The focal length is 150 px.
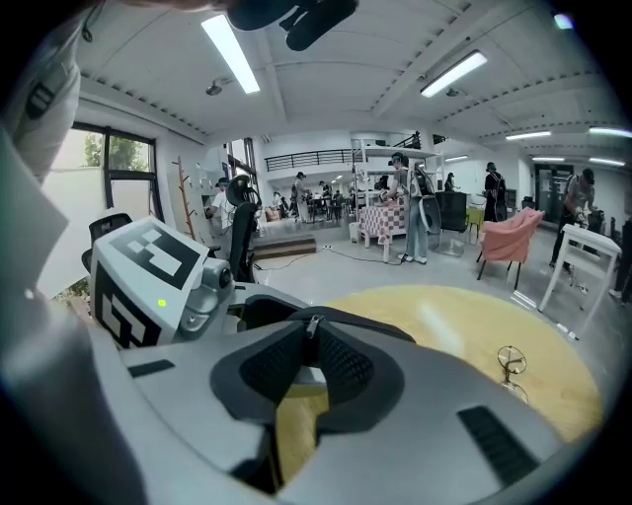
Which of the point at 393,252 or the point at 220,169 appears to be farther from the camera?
the point at 220,169

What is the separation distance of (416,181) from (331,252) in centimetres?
177.3

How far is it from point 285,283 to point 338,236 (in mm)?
1948

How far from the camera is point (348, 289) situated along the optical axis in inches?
63.66

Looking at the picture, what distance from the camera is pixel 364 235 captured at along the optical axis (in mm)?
2802

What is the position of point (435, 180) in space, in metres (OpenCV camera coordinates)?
(3.109, -1.738, 3.008)

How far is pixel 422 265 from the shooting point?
5.872ft

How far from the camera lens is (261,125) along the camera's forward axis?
8.334 feet

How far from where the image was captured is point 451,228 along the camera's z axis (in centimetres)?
178.4

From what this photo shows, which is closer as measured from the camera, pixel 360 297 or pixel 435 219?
pixel 360 297

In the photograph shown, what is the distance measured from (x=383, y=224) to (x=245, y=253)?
165.5cm

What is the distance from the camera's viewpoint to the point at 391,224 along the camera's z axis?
1.816m

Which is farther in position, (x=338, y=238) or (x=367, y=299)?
(x=338, y=238)

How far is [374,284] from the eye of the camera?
161.2cm

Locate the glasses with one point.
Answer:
(513, 363)

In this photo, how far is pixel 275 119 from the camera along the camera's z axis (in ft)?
8.197

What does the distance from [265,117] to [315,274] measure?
127.95 inches

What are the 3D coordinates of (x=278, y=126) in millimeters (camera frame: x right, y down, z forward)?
(-753, -2595, 2609)
